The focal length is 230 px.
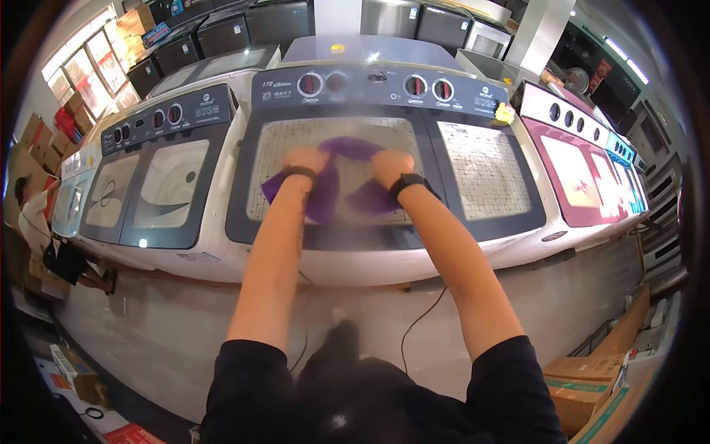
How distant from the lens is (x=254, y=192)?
493 millimetres

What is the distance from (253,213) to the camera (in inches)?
18.72

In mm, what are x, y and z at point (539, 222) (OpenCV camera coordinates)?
(571, 17, 499)

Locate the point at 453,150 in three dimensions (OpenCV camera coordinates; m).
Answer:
(0.287, -0.183, 0.553)

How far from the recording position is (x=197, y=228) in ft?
1.510

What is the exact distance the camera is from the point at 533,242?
0.591 m

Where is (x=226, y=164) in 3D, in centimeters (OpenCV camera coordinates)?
(-35.4, -15.4, 58.3)

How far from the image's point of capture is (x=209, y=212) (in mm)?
511

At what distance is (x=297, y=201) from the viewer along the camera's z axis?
33.9cm

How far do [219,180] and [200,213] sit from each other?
12.3 cm

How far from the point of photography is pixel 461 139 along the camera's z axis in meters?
0.566

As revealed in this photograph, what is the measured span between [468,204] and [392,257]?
2.450 feet

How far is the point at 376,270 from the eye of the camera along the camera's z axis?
1.227 metres

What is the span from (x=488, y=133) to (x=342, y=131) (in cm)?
46.1

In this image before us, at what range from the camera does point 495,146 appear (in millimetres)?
565
